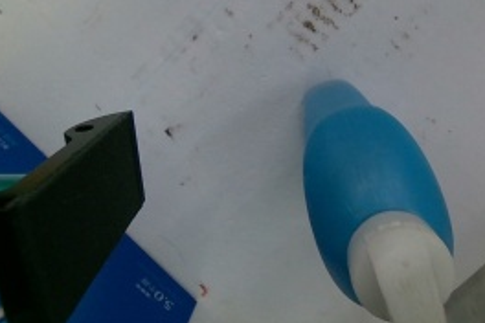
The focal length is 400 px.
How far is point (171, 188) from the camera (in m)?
0.32
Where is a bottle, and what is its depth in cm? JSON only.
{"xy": [375, 204], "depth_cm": 13.8}
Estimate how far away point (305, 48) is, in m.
0.30
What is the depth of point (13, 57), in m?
0.30
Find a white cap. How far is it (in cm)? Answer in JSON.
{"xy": [401, 259], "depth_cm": 11.9}
